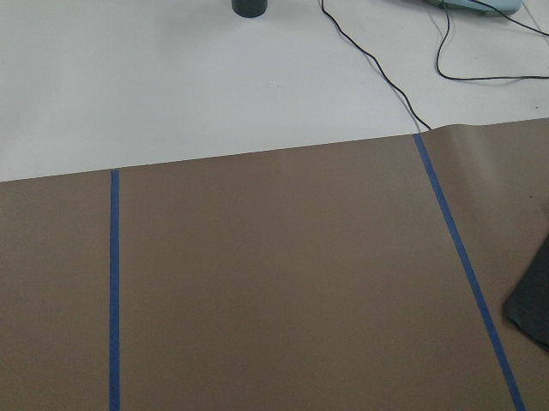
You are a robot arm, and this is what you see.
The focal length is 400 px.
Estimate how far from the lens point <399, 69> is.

0.738 meters

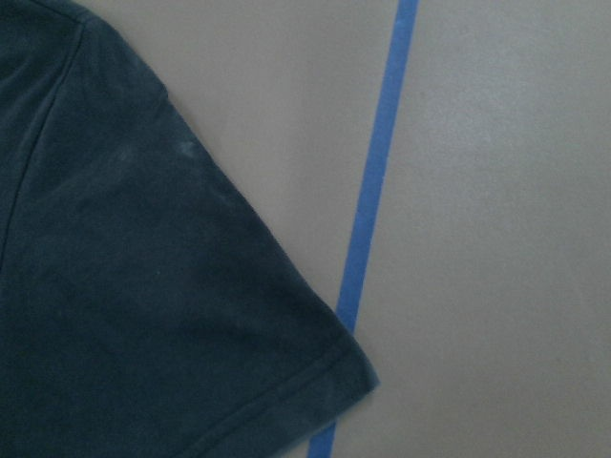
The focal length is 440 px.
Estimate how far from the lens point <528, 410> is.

0.176 meters

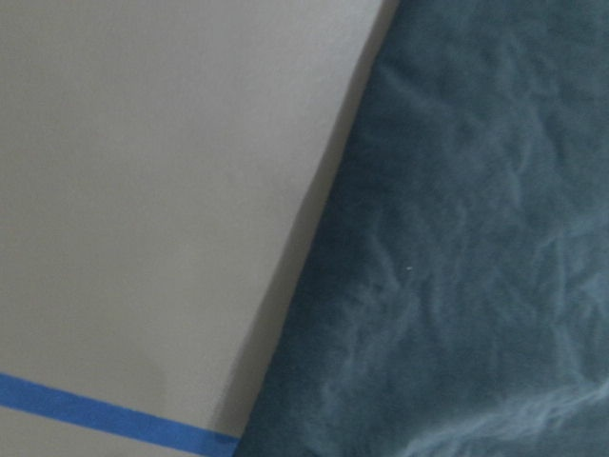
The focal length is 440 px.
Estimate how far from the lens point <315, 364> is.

0.173 meters

